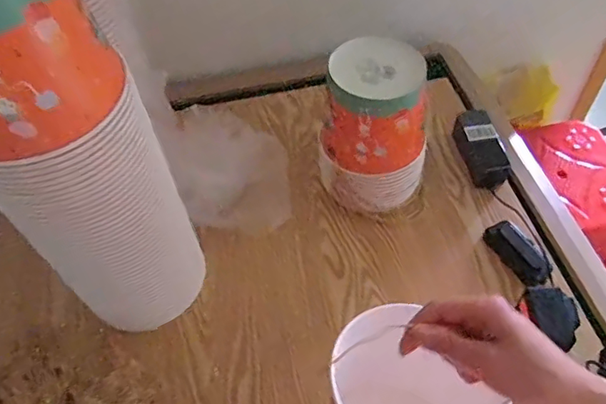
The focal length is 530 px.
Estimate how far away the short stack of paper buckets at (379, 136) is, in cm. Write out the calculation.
Endpoints: (374, 36), (371, 214)
Actual size ≈ 26.1 cm
Size in pixels = √((374 − 371)² + (214 − 36)²) = 178 px
Distance from the camera = focal length × actual size ÷ size in pixels = 530 × 26.1 ÷ 178 = 77.7 cm
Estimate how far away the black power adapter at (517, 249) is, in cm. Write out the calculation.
Endpoints: (491, 226), (545, 283)
Actual size ≈ 11.5 cm
Size in pixels = √((545 − 491)² + (283 − 226)²) = 79 px
Distance from the camera = focal length × actual size ÷ size in pixels = 530 × 11.5 ÷ 79 = 77.2 cm
